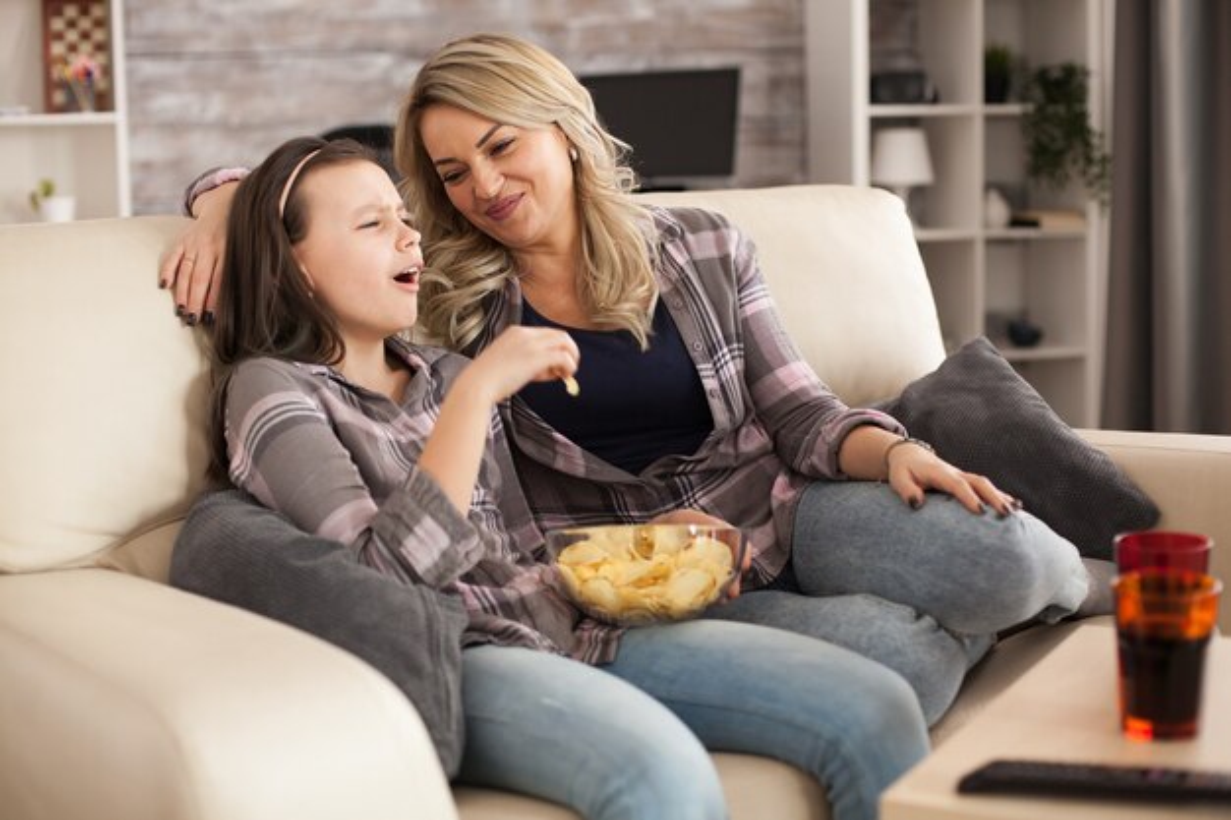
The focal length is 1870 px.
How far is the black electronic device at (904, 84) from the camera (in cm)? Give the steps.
Edges: (869, 92), (938, 90)
Physical size ≈ 19.5 cm
Size in the image = sqrt((938 - 869)^2 + (92 - 90)^2) = 69 px
Depth = focal length * physical size / size in the image = 1870 * 19.5 / 69 = 528.5 cm
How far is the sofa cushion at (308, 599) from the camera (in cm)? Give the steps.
Edges: (183, 521), (463, 718)
Physical size ≈ 30.7 cm
Size in the image = sqrt((463 - 183)^2 + (718 - 521)^2) = 342 px
Depth = focal length * physical size / size in the image = 1870 * 30.7 / 342 = 167.9 cm
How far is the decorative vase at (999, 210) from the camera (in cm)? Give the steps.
Edges: (997, 189), (997, 229)
Physical size ≈ 11.6 cm
Size in the image = 229 - 189 = 40 px
Depth = focal length * physical size / size in the image = 1870 * 11.6 / 40 = 542.3 cm
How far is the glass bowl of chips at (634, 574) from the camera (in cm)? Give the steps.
Edges: (550, 554), (744, 554)
Physical size ≈ 19.0 cm
Size in the image = 744 - 550 = 194 px
Depth = focal length * physical size / size in the image = 1870 * 19.0 / 194 = 183.1 cm
